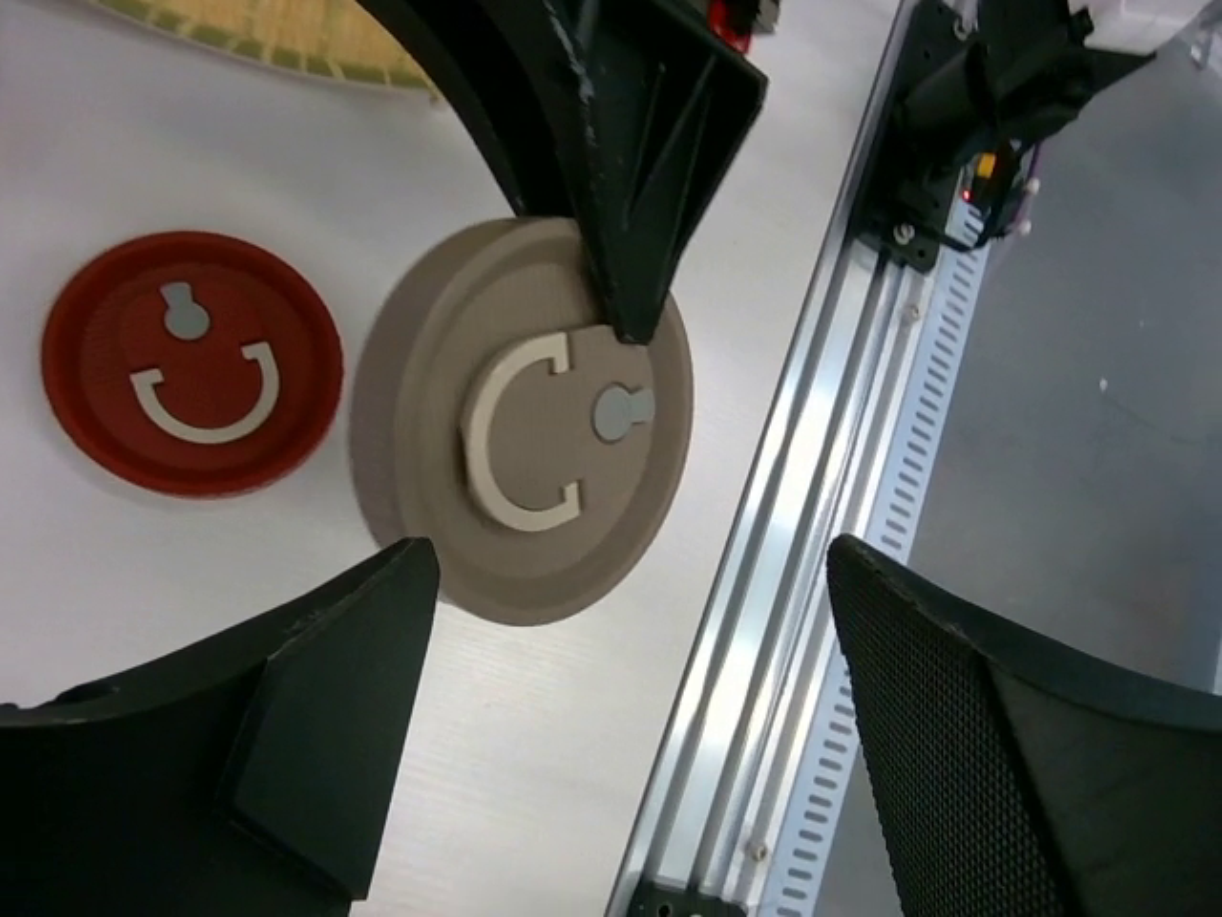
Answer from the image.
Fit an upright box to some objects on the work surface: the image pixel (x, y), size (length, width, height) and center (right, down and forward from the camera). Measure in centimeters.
- red round disc: [188, 363]; [11.1, 11.0, 1.8]; [-17.9, -4.0, 32.8] cm

